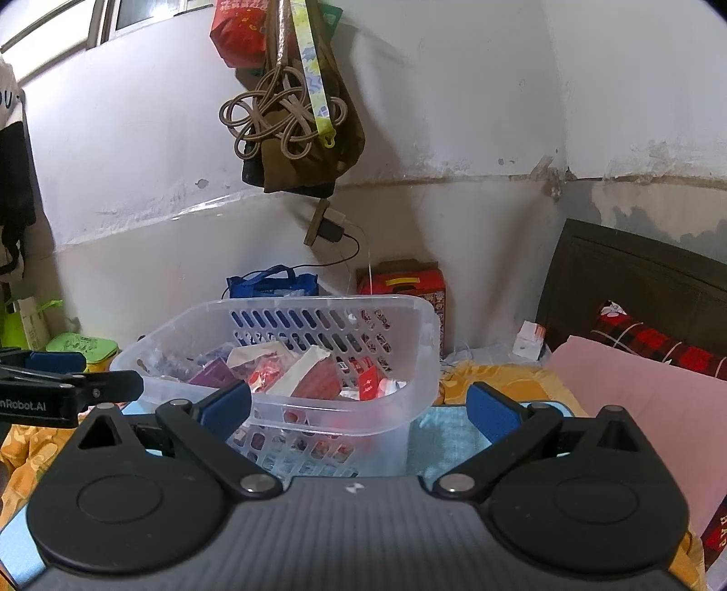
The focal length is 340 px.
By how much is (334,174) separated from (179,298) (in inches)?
23.91

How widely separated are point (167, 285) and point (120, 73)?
2.415 ft

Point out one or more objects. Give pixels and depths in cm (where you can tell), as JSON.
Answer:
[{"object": "pink pillow", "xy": [645, 400]}, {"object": "clear plastic basket", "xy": [423, 328]}, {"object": "light blue mat", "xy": [441, 437], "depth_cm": 31.7}, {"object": "red carton", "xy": [405, 287]}]

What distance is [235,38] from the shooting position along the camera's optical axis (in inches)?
22.73

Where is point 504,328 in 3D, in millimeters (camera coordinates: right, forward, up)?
(522, 1149, -96)

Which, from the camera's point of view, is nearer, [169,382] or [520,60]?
[169,382]

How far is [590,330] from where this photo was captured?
82.9cm

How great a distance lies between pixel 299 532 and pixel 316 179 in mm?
743

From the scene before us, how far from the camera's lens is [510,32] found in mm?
802

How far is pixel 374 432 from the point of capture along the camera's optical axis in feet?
0.596

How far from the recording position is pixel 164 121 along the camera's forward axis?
0.771m

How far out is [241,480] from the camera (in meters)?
0.055

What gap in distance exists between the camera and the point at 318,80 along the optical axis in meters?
0.572

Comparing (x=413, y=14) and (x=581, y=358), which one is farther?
(x=413, y=14)

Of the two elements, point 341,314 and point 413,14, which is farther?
point 413,14

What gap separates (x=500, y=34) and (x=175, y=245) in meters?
1.261

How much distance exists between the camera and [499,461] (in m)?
0.062

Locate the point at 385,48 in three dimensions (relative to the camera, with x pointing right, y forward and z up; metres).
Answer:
(0.076, 0.800, 0.756)
